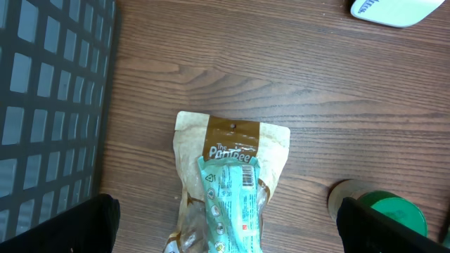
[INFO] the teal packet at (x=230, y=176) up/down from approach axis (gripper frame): down 9.6 cm
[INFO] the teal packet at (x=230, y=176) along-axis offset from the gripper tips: 14.3 cm
